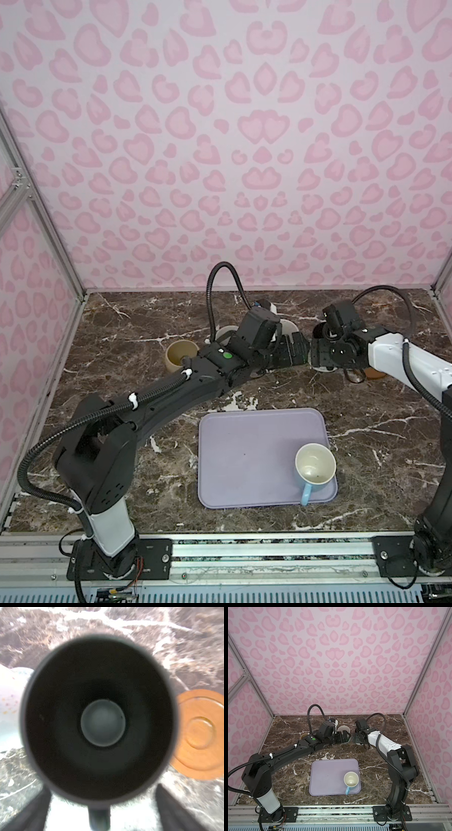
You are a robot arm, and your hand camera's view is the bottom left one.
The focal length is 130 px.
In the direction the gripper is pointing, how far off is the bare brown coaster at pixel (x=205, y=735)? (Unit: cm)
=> Approximately 7.4 centimeters
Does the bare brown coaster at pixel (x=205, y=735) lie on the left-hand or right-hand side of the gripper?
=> Right
